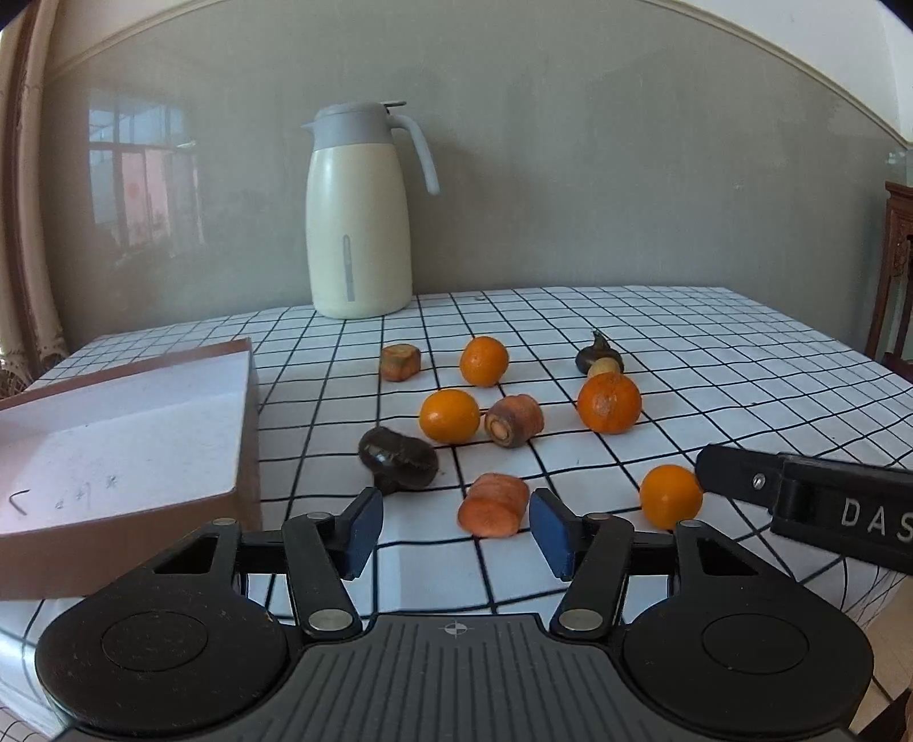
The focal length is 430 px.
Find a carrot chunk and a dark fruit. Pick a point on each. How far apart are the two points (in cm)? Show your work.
Carrot chunk: pixel (494, 504), depth ≈ 17.9 cm
Dark fruit: pixel (398, 460), depth ≈ 19.9 cm
Offset in the image plane ≈ 4.7 cm
Depth offset = 19.9 - 17.9 = 2.0 cm
Total distance = √(offset in the image plane² + depth offset²) = √(4.7² + 2.0²) = 5.1 cm
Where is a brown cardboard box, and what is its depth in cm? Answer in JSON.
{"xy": [172, 434], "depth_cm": 26.1}
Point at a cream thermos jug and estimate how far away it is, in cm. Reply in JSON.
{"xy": [360, 217], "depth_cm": 44.5}
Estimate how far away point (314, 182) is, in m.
0.43
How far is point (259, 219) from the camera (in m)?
0.53
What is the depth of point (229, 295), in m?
0.57
